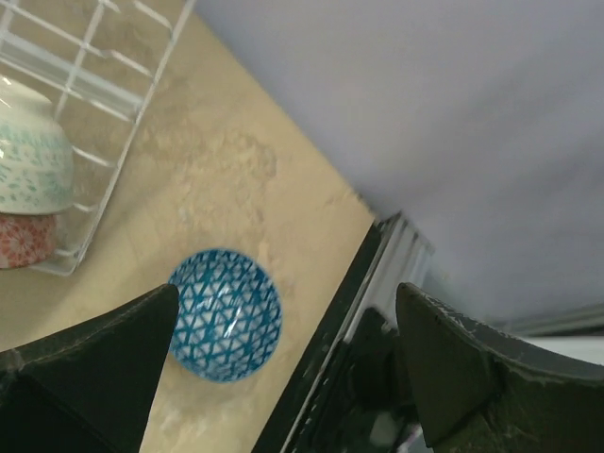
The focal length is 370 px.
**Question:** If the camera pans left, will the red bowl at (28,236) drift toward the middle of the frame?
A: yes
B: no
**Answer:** A: yes

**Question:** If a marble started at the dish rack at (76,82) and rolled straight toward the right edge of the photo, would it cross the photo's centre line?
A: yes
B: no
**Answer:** A: yes

